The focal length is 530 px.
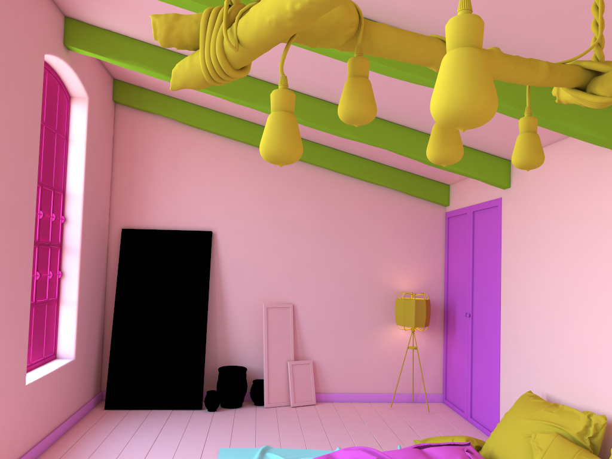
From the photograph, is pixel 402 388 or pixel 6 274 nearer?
pixel 6 274

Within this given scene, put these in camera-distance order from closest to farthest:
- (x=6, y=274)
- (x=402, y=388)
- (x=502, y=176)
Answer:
(x=6, y=274) < (x=502, y=176) < (x=402, y=388)

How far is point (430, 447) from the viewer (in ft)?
13.7

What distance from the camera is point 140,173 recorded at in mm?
6937

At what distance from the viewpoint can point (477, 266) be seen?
6.23 metres

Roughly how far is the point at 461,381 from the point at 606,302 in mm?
3012

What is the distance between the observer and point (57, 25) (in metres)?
4.93

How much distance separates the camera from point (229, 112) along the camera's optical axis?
6.80m

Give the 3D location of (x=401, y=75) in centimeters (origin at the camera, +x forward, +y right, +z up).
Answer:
(355, 64, 108)

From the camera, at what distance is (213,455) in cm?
495

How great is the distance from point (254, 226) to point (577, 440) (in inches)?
177

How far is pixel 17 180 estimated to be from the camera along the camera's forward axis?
422 cm

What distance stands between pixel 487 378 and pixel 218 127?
4470 mm

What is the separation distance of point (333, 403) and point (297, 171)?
122 inches

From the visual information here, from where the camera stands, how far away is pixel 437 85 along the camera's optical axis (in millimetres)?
815

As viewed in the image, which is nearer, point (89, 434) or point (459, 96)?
point (459, 96)

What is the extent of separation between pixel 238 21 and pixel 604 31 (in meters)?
2.51

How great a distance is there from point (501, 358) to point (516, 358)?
33 cm

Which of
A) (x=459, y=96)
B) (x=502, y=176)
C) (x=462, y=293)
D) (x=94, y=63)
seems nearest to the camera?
(x=459, y=96)

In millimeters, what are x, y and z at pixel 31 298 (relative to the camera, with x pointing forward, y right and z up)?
(5097, -2635, -605)

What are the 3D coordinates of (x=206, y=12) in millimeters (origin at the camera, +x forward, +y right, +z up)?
(1349, -253, 567)

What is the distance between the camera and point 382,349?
711cm

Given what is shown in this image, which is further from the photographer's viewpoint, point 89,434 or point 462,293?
point 462,293
